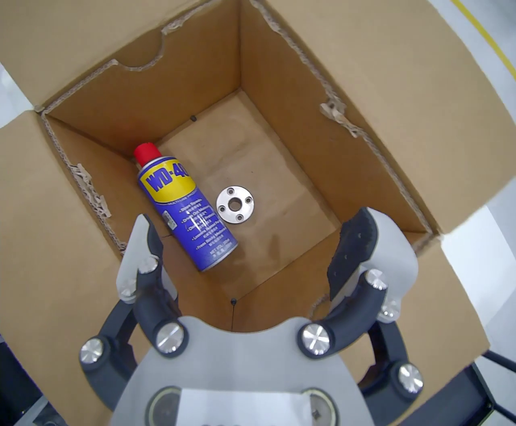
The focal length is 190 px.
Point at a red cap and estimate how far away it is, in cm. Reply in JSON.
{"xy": [147, 154], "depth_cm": 26.5}
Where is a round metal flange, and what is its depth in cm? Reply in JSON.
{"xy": [235, 205], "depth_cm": 30.3}
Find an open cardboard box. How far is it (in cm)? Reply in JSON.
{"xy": [362, 101], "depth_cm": 15.9}
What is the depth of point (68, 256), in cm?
14.6
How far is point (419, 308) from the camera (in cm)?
15.5
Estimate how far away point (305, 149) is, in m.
0.27
